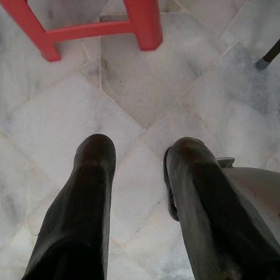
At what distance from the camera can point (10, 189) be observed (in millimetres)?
669

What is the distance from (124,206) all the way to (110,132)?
0.683 feet

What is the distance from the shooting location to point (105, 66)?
0.652m

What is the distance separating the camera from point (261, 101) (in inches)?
24.98

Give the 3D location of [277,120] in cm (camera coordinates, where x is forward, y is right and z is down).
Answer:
(63.2, 35.8, -5.1)

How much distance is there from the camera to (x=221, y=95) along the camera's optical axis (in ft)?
2.096

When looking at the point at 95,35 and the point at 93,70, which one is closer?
the point at 95,35

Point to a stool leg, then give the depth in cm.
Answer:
[145,24], 51.5 cm

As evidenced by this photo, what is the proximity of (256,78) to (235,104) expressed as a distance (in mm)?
85

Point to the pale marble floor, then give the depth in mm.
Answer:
(6, 145), 670 mm

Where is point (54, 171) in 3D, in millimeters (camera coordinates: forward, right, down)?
(658, -245, 91)

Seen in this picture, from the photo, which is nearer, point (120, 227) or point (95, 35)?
point (95, 35)

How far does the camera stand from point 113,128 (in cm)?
64.9

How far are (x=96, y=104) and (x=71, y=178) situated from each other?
1.961ft

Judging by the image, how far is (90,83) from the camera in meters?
0.654

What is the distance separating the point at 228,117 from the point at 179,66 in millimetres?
188

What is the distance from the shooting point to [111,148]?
0.099 m

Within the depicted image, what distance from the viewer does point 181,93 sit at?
2.107 feet

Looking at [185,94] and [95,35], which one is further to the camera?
[185,94]
